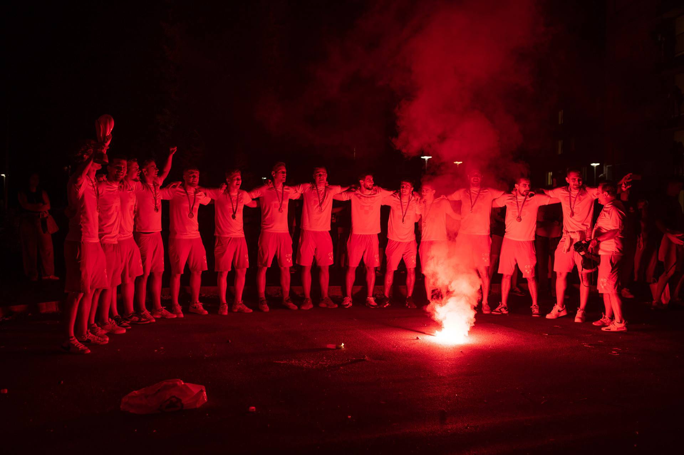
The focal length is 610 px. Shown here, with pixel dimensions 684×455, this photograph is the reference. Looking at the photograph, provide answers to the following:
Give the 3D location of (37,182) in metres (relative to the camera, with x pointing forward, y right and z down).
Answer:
(12.15, -6.09, -0.89)

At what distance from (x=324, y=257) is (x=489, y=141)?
3750 millimetres

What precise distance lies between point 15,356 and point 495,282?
9232 millimetres

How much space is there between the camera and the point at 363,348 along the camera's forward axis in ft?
24.4

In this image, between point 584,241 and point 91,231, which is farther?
point 584,241

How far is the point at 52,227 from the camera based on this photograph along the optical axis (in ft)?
40.7

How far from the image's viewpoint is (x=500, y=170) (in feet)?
36.7

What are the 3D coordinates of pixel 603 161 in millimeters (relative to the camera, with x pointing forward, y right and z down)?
(32344, 13923, -3526)

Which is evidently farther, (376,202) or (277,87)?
(277,87)

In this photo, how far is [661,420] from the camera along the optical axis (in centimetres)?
504

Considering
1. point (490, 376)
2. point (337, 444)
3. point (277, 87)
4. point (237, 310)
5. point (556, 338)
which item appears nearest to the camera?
point (337, 444)

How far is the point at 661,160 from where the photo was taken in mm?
28672

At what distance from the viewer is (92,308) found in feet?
25.0

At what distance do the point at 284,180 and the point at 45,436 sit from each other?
6.28 metres

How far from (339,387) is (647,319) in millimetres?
5968

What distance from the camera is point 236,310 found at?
9.85 metres

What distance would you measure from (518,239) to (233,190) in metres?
4.71

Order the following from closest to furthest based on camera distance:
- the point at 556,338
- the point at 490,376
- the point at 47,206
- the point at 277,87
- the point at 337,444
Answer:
the point at 337,444 → the point at 490,376 → the point at 556,338 → the point at 47,206 → the point at 277,87

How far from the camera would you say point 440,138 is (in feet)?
36.9

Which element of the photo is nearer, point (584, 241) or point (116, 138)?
point (584, 241)

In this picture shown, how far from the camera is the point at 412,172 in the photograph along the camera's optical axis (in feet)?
59.8

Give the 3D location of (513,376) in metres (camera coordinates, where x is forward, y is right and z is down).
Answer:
(6.27, 1.77, 1.54)

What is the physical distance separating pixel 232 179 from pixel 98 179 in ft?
8.21
